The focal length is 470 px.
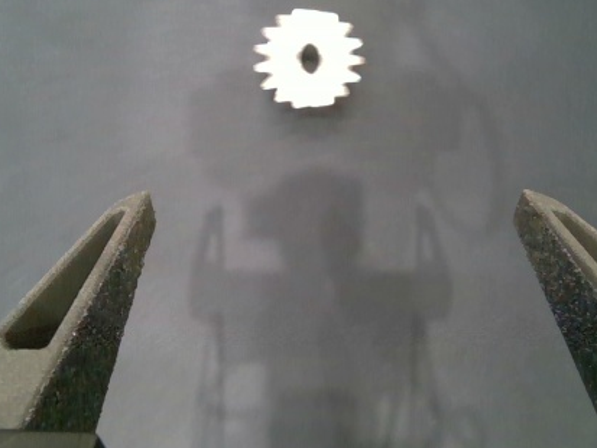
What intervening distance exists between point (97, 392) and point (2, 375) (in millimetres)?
21

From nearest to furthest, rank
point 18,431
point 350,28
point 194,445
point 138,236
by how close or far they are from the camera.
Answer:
point 18,431
point 138,236
point 350,28
point 194,445

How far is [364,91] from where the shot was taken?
0.231m

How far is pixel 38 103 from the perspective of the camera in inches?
8.96

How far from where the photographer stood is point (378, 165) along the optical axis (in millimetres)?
235

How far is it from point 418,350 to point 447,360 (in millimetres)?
16

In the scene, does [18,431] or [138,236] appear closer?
[18,431]

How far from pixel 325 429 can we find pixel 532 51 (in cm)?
21.9

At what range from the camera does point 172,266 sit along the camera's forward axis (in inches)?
9.33

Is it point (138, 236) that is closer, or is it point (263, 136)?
point (138, 236)

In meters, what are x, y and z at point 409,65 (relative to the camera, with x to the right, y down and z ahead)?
(0.054, -0.077, 0.230)

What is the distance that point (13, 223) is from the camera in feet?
0.763

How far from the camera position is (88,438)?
0.064 metres

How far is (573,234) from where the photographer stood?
0.109m

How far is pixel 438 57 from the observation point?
0.230 meters

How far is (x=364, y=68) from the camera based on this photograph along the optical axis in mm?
230

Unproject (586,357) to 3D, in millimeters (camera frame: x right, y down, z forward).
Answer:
(58, 27, 95)

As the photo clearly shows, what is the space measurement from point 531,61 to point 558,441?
0.653 feet

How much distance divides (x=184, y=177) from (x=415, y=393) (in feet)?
0.538

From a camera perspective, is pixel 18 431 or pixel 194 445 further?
pixel 194 445

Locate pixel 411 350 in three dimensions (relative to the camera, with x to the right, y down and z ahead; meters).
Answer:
(0.058, 0.066, 0.244)

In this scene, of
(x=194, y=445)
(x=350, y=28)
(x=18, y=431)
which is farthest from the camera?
(x=194, y=445)

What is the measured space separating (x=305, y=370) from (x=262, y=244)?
70mm
